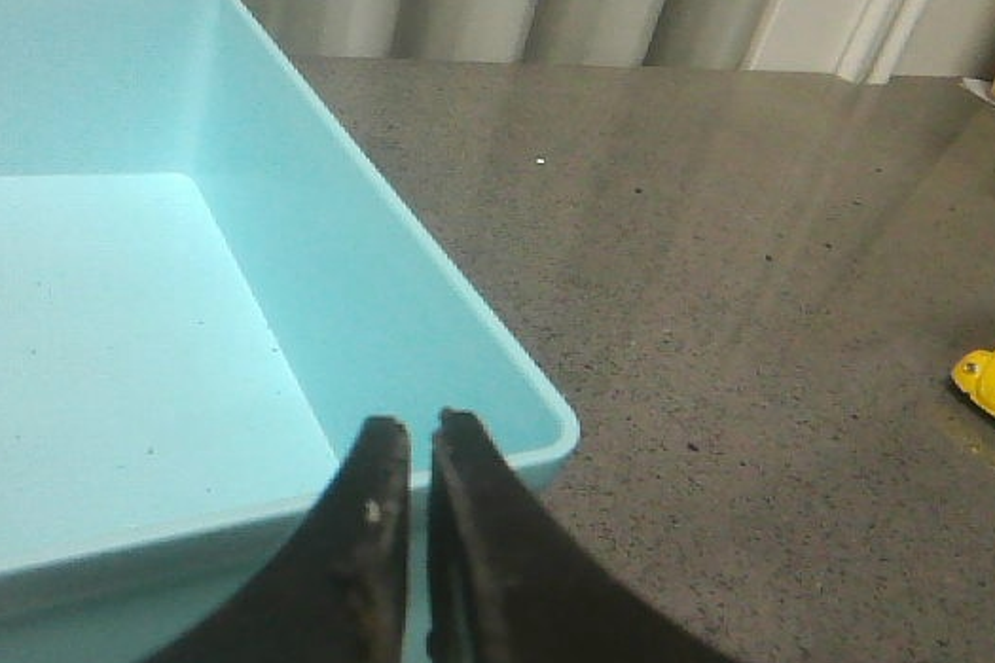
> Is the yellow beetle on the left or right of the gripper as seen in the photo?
right
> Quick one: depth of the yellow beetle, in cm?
46.2 centimetres
